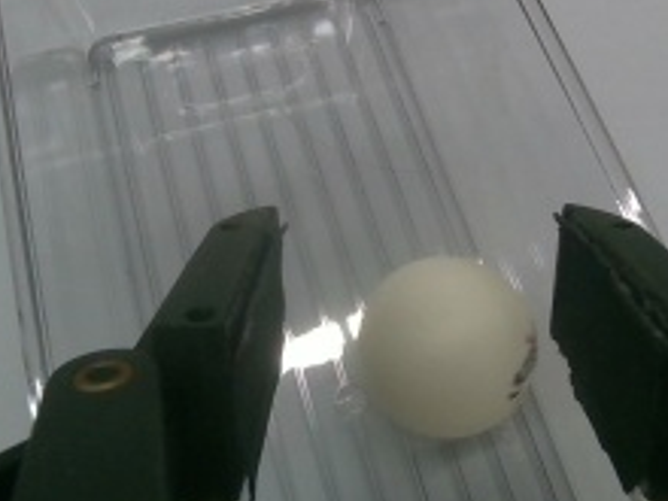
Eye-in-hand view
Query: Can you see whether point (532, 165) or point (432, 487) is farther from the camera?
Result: Point (532, 165)
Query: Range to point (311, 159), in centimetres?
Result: 19.2 cm
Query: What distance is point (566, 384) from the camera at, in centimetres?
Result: 17.3 cm
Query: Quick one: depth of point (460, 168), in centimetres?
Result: 19.2 cm
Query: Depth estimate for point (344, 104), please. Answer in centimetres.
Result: 19.8 cm
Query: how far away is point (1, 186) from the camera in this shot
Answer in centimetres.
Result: 18.5 cm
